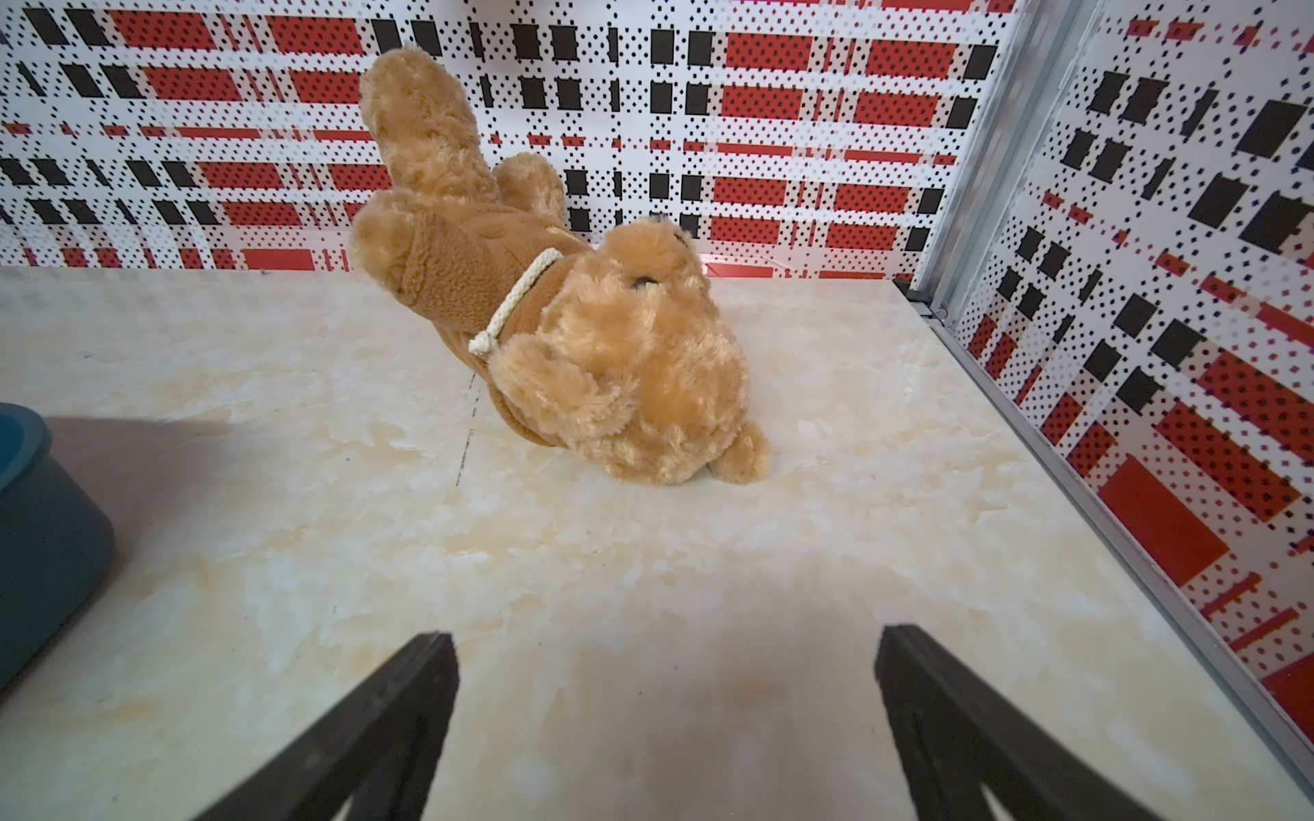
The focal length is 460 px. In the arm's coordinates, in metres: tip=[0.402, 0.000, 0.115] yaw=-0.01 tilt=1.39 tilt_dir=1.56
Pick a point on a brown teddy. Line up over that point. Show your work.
Brown teddy: at (599, 346)
Spot straight below the gripper: below the picture
Gap right in the picture ≈ -0.026 m
Gap up in the picture ≈ 0.120 m
Picture right, in the arm's axes = (cos(yaw), sin(yaw)) = (cos(-0.01), sin(-0.01)) = (1.000, -0.010)
Picture up, in the arm's axes = (-sin(yaw), cos(yaw)) = (0.010, 1.000)
Move = gap right · picture right + gap up · picture up = -0.026 · (1.000, -0.010) + 0.120 · (0.010, 1.000) = (-0.025, 0.120) m
Goal = tip + move = (0.402, 0.000) + (-0.025, 0.120) = (0.377, 0.120) m
Length of the move = √((-0.025)² + 0.120²) = 0.123 m
Lined up to begin with (within 0.02 m)? 0.123 ≥ 0.02, so no
